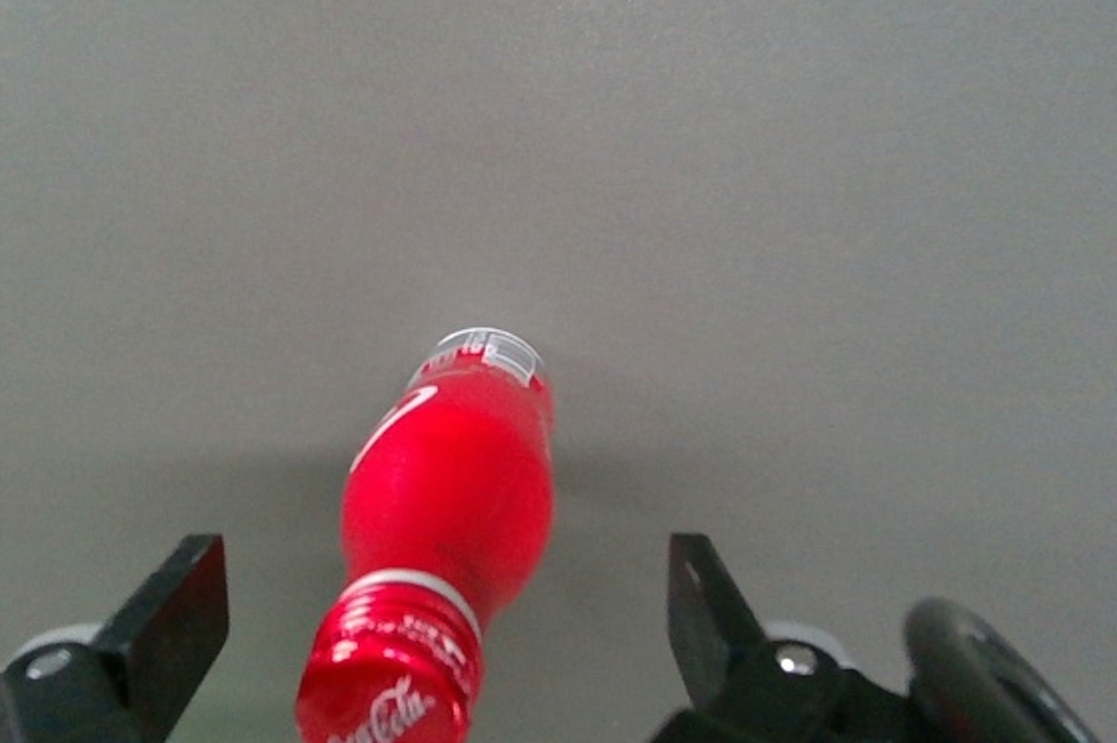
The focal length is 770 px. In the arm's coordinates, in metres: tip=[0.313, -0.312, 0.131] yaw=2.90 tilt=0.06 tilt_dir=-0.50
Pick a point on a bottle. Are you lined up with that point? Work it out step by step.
Bottle: at (436, 572)
Where the gripper would land: (438, 549)
Error right in the image ≈ 0.004 m
Error up in the image ≈ 0.008 m, ignoring height (the point only appears below the landing spot because of the viewpoint)
Image right, in the arm's axes = (cos(yaw), sin(yaw)) = (cos(2.90), sin(2.90)) = (-0.971, 0.239)
Image up, in the arm's axes = (-sin(yaw), cos(yaw)) = (-0.239, -0.971)
Move = error right * image right + error up * image up = 0.004 * (-0.971, 0.239) + 0.008 * (-0.239, -0.971) = (-0.006, -0.007) m
New position = tip + move = (0.313, -0.312) + (-0.006, -0.007) = (0.307, -0.319) m
Distance to move = sqrt((-0.006)^2 + (-0.007)^2) = 0.009 m
Lined up (within 0.02 m)? 0.009 < 0.02, so yes
